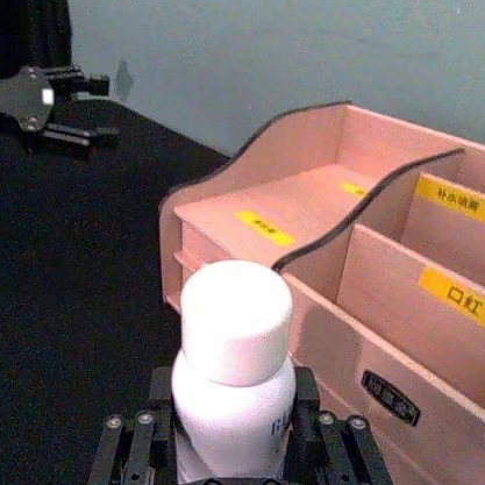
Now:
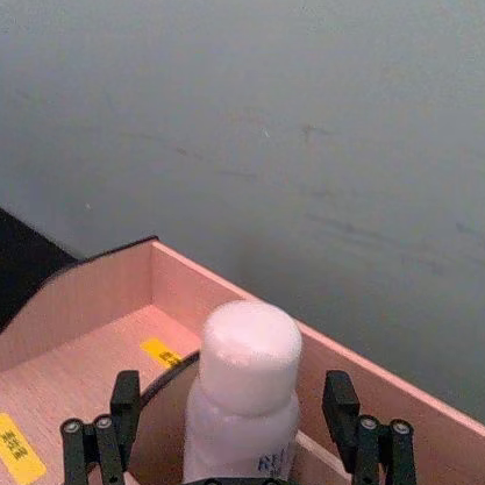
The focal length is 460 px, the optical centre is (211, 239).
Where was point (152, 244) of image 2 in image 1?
[347, 107]
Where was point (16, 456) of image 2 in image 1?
[269, 231]
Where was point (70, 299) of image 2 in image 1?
[285, 141]
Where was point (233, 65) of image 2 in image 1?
out of view
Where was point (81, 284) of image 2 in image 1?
[295, 129]
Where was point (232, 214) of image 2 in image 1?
[406, 94]
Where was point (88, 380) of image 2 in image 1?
[304, 201]
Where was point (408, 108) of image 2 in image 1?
out of view
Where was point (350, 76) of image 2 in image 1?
out of view
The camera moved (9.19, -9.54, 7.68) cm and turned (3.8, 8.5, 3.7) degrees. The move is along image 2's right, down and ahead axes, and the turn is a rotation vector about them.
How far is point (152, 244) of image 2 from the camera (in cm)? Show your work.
Same point in image 1: (347, 107)
Lens distortion: small
Without the rotation = (347, 107) rotated by (-3.8, -8.5, -3.7) degrees = (266, 137)
Disparity in x = 266 - 152 = 114 px
Pixels from centre = 266 - 211 = 55 px
Depth = (focal length * move right - pixels from centre * move ahead) / disparity = (460 * 9.19 - 55 * 7.68) / 114 = (4227.4 - 422.4) / 114 = 3805 / 114 = 33.4 cm
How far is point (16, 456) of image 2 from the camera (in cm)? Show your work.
Same point in image 1: (269, 231)
Lens distortion: small
Without the rotation = (269, 231) rotated by (-3.8, -8.5, -3.7) degrees = (201, 260)
Disparity in y = 260 - 456 = -196 px
Pixels from centre = 260 - 239 = 21 px
Depth = (focal length * move down - pixels from centre * move ahead) / disparity = (460 * (-9.54) - 21 * 7.68) / (-196) = (-4388.4 - 161.28) / (-196) = -4549.68 / (-196) = 23.2 cm
